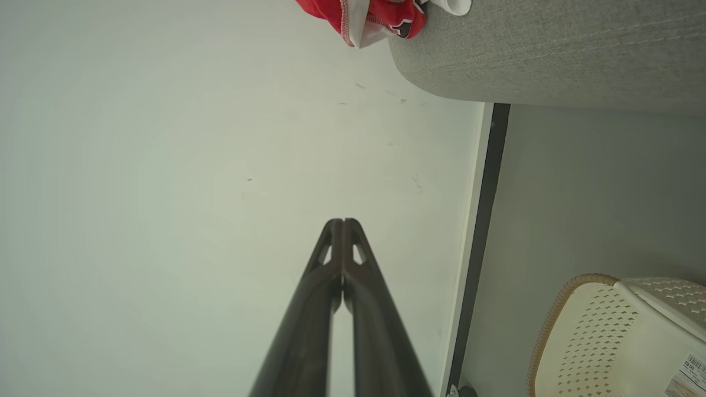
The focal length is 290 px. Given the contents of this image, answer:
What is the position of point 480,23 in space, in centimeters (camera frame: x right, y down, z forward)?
(9.3, -12.8, 21.3)

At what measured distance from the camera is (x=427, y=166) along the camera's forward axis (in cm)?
65.8

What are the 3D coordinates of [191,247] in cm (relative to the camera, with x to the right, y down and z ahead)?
(-38.3, 11.6, 66.5)

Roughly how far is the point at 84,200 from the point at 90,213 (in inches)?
1.20

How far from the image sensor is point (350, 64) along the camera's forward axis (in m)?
0.566

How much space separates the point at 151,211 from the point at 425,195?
622 mm

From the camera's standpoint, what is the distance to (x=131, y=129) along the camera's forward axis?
0.559 metres

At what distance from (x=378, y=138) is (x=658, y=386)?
0.623 m

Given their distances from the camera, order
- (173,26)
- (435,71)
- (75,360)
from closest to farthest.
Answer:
(435,71), (173,26), (75,360)

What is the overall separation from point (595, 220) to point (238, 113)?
0.673 m

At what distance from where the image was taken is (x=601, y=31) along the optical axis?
13.8 cm

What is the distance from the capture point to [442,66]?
306 millimetres

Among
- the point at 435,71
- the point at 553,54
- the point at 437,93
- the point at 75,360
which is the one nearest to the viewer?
the point at 553,54

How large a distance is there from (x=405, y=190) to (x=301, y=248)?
29.0cm

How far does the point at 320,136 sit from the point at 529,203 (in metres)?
0.466

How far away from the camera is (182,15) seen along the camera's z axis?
1.661 feet

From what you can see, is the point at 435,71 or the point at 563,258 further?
the point at 563,258

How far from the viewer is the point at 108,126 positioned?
55.1 cm

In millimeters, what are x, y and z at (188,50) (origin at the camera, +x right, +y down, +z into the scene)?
(-298, -269, 526)

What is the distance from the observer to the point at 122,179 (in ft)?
1.931

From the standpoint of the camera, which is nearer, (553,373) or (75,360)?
(553,373)

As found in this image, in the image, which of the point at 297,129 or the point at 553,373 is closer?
the point at 553,373

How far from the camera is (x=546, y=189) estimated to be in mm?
553
